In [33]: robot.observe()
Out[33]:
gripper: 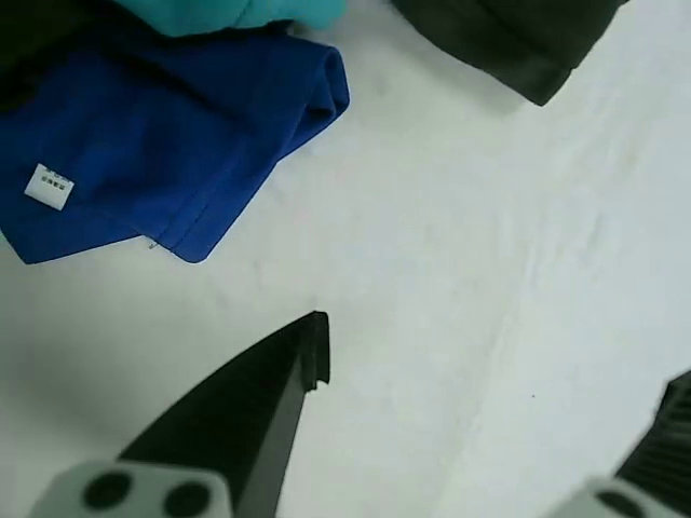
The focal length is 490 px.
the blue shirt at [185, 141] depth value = 186 mm
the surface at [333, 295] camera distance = 213 mm
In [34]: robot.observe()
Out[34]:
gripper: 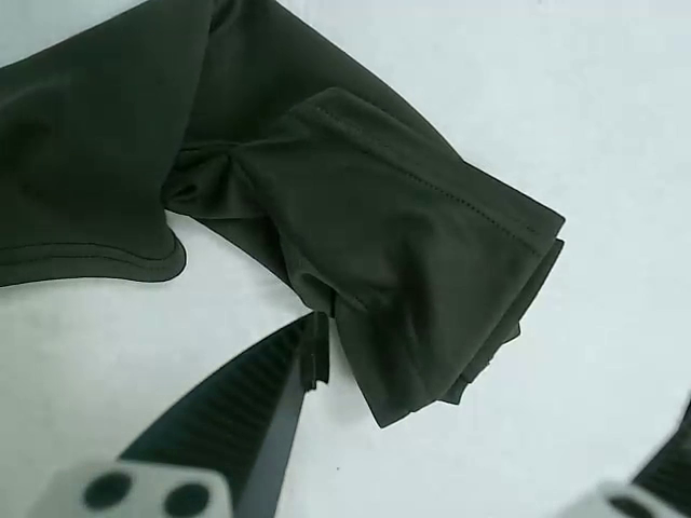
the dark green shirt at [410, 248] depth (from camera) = 191 mm
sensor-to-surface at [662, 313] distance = 239 mm
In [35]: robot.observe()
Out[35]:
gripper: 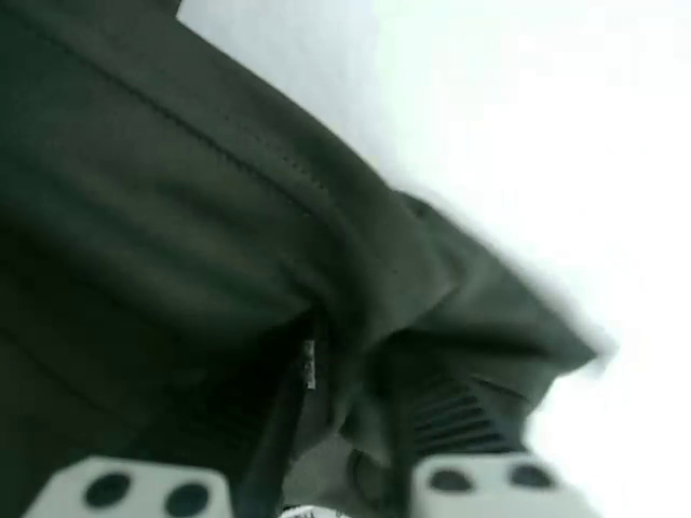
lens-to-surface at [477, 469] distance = 75 mm
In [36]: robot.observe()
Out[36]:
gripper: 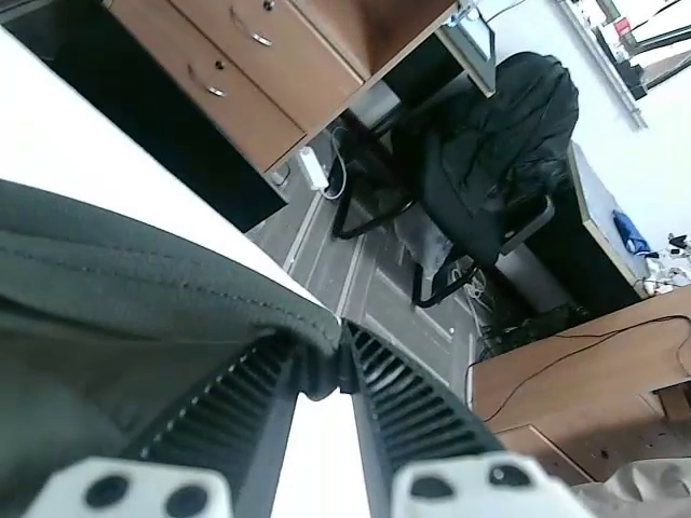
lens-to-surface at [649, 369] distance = 1662 mm
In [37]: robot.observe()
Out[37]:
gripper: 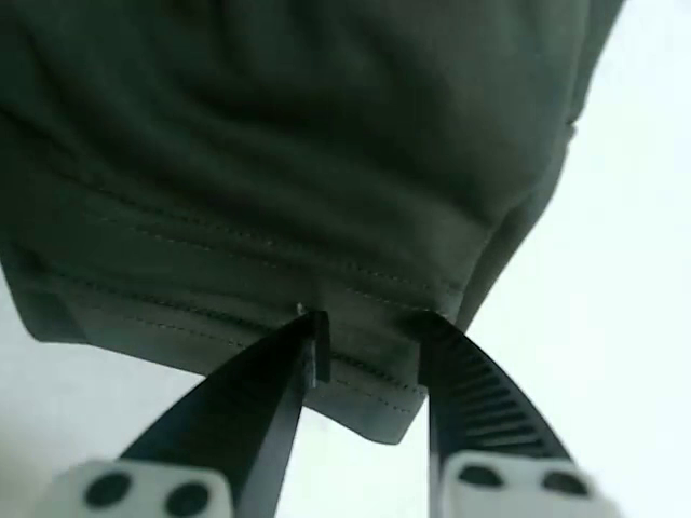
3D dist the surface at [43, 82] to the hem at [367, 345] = 98 mm
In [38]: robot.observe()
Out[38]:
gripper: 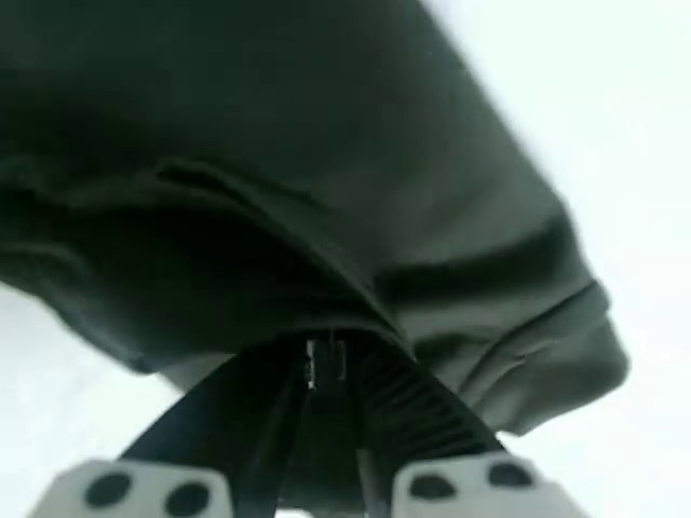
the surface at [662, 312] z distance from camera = 175 mm
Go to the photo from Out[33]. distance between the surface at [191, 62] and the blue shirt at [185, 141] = 29 mm
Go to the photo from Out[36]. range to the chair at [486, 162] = 2073 mm
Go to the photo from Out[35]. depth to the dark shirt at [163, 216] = 125 mm
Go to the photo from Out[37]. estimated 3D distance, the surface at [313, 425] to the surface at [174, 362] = 44 mm
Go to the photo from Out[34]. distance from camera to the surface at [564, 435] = 249 mm
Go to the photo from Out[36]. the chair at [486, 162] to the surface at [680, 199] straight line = 1013 mm
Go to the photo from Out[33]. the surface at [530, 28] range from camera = 156 mm
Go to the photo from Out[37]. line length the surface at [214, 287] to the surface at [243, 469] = 60 mm
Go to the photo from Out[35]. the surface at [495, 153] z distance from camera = 120 mm
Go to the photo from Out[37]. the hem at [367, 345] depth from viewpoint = 132 mm
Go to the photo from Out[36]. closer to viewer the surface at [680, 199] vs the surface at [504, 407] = the surface at [504, 407]
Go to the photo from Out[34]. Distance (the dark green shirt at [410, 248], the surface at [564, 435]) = 140 mm
